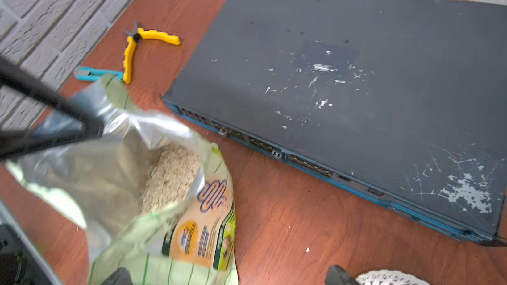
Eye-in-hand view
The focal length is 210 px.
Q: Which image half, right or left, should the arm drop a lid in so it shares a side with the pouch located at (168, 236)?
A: Left.
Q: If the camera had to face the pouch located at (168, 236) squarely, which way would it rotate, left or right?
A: Left.
